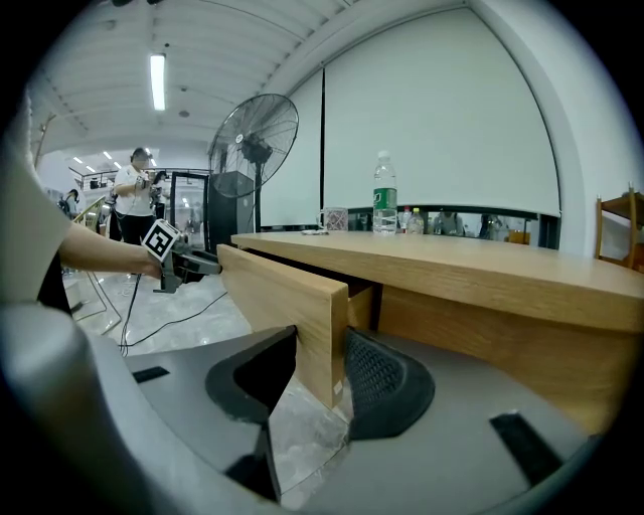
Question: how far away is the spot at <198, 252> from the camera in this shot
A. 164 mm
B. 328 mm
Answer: B

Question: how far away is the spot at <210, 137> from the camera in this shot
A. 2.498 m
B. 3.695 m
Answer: A

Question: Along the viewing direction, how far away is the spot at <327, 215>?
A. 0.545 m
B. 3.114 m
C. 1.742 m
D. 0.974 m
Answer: A

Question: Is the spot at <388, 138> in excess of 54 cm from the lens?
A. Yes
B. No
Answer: A

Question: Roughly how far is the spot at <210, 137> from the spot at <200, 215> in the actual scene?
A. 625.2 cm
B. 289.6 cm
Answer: B

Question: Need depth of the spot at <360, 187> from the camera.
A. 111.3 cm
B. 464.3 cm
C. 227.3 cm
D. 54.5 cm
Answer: A

